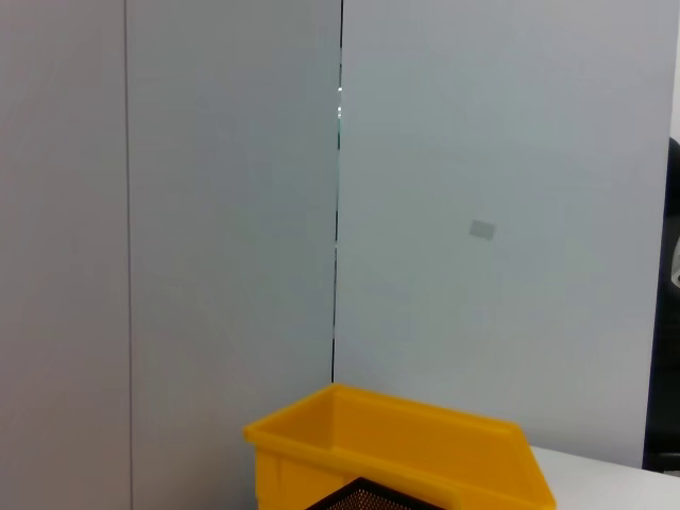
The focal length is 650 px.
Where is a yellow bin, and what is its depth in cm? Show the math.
Location: (457, 461)
Opposite edges: (256, 447), (528, 447)
Size in the image = 528 − 256 = 272 px
Real size ≈ 22.3 cm
Depth = focal length × real size / size in the image = 650 × 22.3 / 272 = 53.3 cm
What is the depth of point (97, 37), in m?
0.49
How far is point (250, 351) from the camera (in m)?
0.71
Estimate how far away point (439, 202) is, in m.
0.86
